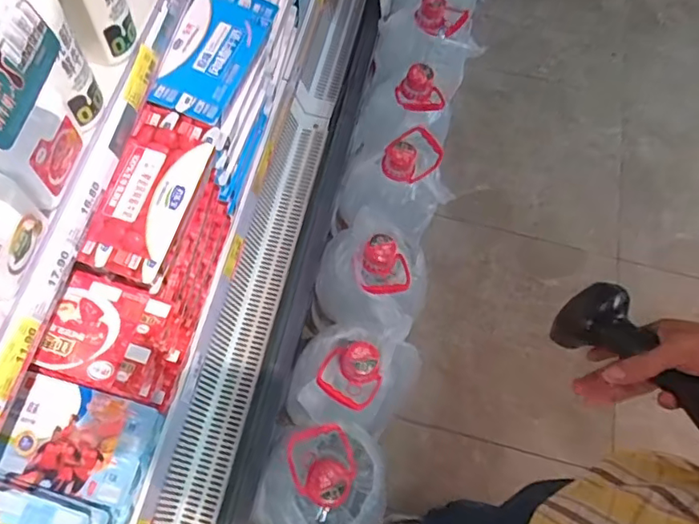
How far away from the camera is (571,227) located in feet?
5.251

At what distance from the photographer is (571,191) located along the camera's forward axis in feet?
5.460

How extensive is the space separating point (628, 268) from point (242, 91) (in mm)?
1242

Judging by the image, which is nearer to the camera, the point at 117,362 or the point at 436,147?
the point at 117,362

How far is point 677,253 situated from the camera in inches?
60.82

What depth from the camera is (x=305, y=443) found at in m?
0.942

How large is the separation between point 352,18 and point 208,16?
608 mm

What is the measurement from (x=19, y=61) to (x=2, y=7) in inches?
1.45

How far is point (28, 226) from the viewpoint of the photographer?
55.8 cm

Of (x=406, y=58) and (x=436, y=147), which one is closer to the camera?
(x=436, y=147)

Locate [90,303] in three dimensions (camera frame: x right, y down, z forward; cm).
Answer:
(-33.2, 5.3, 66.6)

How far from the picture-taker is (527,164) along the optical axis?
1699 mm

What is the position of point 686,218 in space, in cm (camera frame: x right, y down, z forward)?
(94.4, -12.3, 159.1)

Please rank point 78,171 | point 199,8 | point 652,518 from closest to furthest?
point 652,518 → point 78,171 → point 199,8

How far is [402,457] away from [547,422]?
1.185ft

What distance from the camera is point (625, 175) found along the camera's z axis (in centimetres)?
171.8

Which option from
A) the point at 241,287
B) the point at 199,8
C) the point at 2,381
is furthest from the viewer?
the point at 241,287

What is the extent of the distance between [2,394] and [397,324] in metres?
0.746

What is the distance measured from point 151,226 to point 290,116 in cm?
65.7

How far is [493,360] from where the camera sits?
142.7cm

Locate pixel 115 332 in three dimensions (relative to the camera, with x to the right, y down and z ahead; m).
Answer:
(-0.295, 0.088, 0.657)

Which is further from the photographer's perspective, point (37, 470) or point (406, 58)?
point (406, 58)

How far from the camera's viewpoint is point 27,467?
2.117 ft
